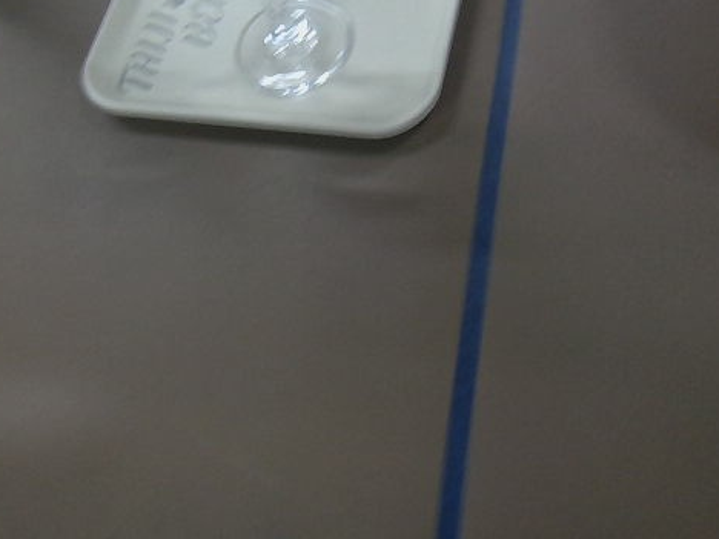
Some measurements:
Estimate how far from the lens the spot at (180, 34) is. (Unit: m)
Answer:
The camera is 0.442m from the spot at (180, 34).
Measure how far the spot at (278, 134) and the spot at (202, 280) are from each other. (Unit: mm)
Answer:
Around 93mm.
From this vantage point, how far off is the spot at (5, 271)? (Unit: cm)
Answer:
Roughly 40.9cm.
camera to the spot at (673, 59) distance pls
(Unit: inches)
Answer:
I'd say 14.0in.
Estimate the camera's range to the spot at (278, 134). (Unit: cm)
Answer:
About 39.8cm from the camera.
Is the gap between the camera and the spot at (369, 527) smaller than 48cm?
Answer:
yes
